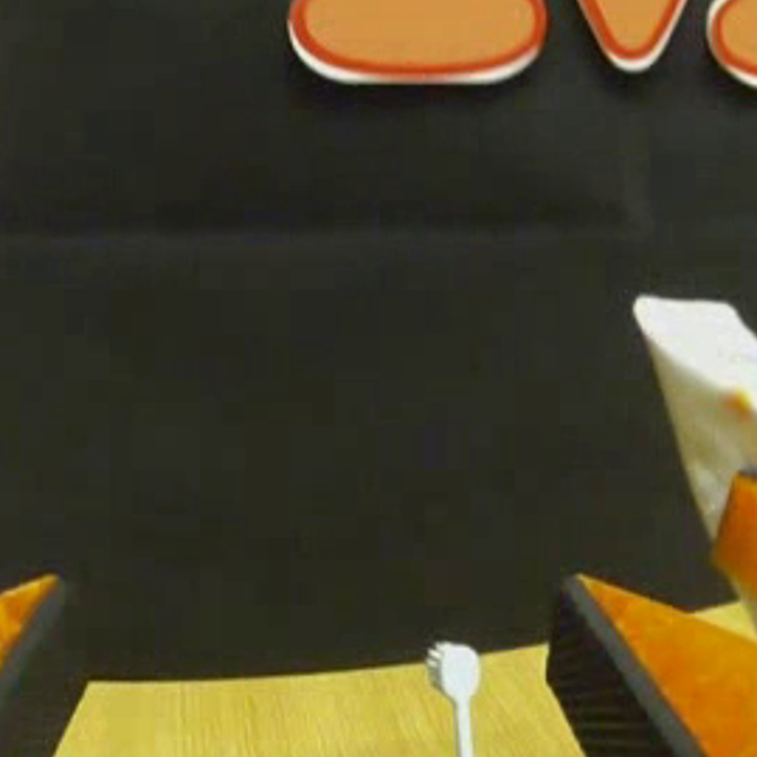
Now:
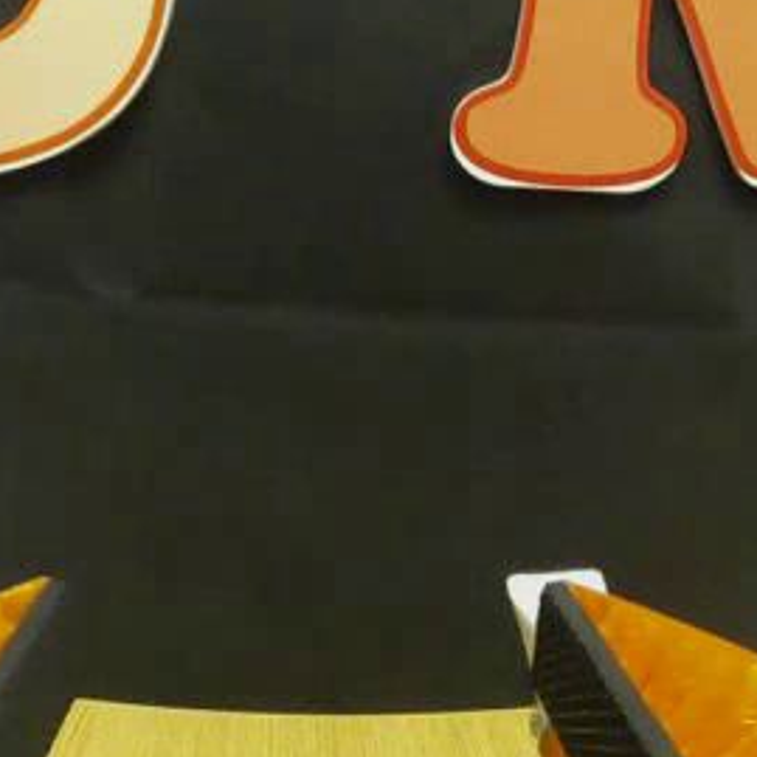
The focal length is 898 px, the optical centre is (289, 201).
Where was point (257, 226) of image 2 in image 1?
[95, 145]
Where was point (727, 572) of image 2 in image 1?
[650, 492]
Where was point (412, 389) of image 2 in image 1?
[279, 311]
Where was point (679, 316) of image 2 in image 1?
[561, 216]
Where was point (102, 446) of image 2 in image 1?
out of view
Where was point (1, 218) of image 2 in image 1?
out of view
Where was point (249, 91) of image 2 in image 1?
[75, 4]
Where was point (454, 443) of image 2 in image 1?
[332, 366]
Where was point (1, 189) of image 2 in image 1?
out of view
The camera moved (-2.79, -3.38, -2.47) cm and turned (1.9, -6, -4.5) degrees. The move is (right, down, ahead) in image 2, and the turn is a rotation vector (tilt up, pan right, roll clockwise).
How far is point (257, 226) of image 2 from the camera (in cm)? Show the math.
Same point in image 1: (95, 145)
Lens distortion: too large to triangulate
Estimated depth ≈ 43.2 cm
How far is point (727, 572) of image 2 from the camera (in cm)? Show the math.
Same point in image 1: (650, 492)
Lens distortion: too large to triangulate
Estimated depth ≈ 46.5 cm
